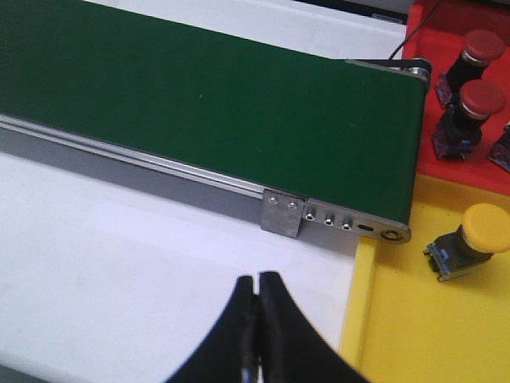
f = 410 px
- measured fingertip distance to the yellow button seen at (x=489, y=227): 24 centimeters
- lateral gap from the fingertips to the red button seen at (x=483, y=46): right by 21 centimeters
- TCP correction for the yellow tray seen at (x=435, y=342): right by 14 centimeters, down by 15 centimeters
- sensor-to-red button seen at (x=483, y=46) distance: 39 centimeters
- the yellow tray seen at (x=435, y=342) axial distance ahead of gripper: 17 centimeters
